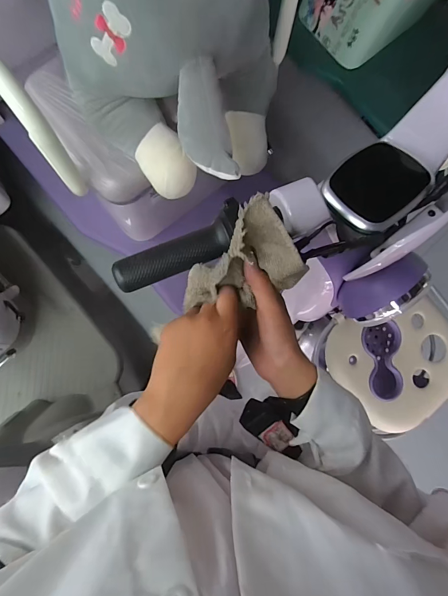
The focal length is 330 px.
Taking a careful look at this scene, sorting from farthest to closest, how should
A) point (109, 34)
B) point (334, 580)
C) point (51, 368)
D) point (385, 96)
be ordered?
point (385, 96), point (51, 368), point (109, 34), point (334, 580)

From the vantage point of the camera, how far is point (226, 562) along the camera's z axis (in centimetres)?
16.8

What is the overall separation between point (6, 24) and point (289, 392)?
4.195ft

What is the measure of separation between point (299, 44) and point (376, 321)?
1231 millimetres

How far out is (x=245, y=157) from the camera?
2.408ft

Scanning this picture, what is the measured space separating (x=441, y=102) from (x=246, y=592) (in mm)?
526

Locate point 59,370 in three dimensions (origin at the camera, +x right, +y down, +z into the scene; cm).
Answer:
(-52.9, 23.5, 106.8)

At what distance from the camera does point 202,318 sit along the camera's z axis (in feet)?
0.950

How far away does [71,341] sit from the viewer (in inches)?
42.94

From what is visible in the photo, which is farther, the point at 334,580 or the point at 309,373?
the point at 309,373

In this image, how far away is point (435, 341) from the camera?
2.615 feet

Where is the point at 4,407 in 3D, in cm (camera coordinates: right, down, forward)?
(-65.7, 32.8, 99.4)

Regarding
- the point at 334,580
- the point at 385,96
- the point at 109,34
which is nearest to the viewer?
the point at 334,580

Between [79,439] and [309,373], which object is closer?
[79,439]

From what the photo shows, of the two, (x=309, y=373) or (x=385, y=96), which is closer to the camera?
(x=309, y=373)

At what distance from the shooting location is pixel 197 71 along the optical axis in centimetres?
48.4

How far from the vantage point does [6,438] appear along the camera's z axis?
0.796 m

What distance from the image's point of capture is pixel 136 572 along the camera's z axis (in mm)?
156

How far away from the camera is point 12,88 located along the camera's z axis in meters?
0.502

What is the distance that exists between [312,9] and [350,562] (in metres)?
1.560

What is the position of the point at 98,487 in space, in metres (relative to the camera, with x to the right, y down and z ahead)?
(-0.090, 0.136, 0.238)

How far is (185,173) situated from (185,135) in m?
0.092

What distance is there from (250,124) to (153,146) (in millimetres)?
230
